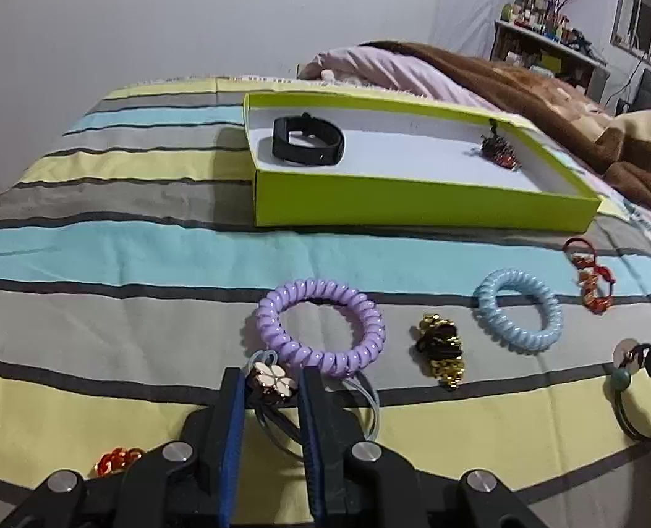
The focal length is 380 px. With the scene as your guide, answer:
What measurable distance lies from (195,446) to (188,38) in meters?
1.299

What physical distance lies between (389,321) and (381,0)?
1.685 m

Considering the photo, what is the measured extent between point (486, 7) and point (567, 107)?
1.512 metres

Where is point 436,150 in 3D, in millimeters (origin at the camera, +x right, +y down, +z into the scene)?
(103, -102, 325)

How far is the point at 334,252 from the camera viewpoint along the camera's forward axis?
0.199 meters

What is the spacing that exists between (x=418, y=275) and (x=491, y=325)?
0.154 ft

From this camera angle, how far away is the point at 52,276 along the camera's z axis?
0.155 m

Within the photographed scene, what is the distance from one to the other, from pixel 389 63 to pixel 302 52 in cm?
83.6

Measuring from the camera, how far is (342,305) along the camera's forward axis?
0.172m

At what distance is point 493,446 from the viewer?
12.9 centimetres

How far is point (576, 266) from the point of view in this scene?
0.760 feet

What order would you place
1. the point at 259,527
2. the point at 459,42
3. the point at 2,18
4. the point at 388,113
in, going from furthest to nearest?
the point at 459,42, the point at 2,18, the point at 388,113, the point at 259,527

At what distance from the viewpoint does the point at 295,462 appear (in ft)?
0.380

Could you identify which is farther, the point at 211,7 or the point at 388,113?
the point at 211,7

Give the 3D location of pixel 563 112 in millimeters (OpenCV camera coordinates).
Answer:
(582, -359, 728)

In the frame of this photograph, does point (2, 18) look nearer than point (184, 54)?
Yes

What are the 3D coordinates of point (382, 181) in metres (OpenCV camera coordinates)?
(0.031, -0.044, 0.198)

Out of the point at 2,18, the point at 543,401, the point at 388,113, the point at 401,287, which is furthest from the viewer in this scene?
the point at 2,18

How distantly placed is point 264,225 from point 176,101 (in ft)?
0.791

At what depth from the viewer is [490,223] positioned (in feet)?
0.780

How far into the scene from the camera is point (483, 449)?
12.7cm

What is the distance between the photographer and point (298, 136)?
11.89 inches
